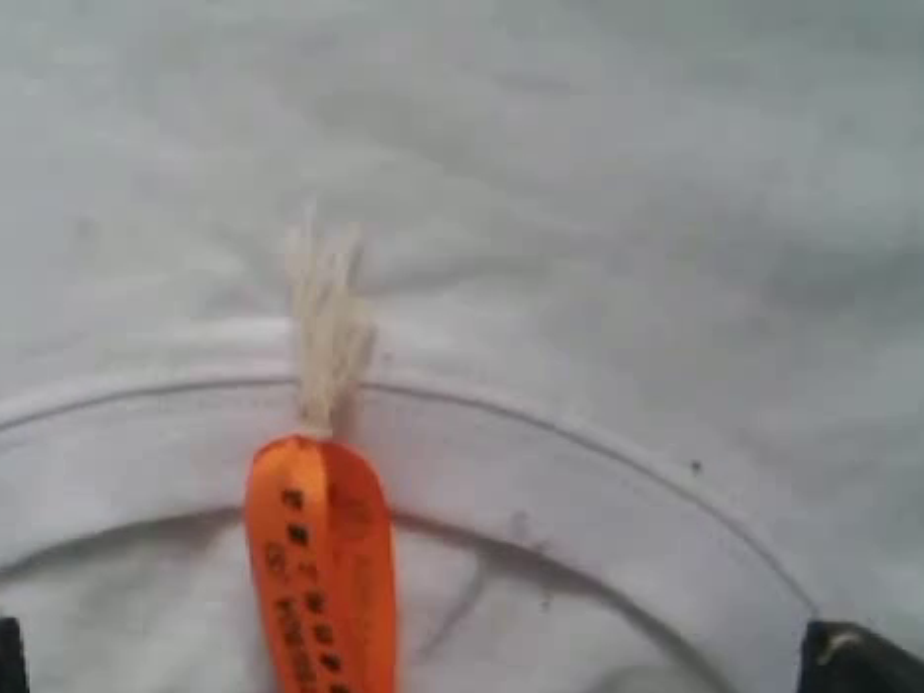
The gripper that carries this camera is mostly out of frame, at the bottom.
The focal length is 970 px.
[request] How far does the hand need to go straight ahead to be even with the white T-shirt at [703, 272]? No need to be exact.
[reply] approximately 4cm
[request] distance left right from fingers to the white T-shirt? No need to be exact.
[reply] right: 4cm
[request] In the hand cam, gripper up or down to aim squarely at the white T-shirt?
[reply] up
